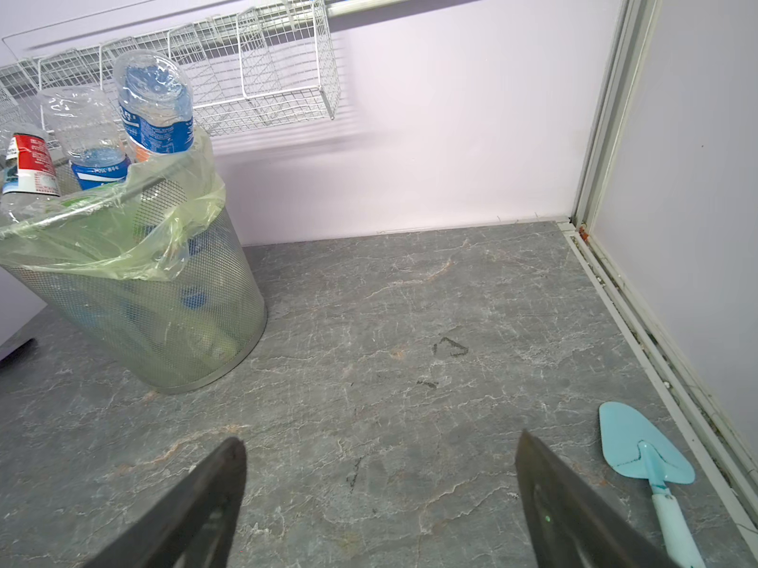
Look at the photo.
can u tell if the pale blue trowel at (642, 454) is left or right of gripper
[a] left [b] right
b
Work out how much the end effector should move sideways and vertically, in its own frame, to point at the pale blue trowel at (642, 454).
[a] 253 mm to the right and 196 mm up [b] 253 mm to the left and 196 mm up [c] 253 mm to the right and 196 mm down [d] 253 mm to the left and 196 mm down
c
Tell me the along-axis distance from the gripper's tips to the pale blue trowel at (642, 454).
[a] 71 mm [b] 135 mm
b
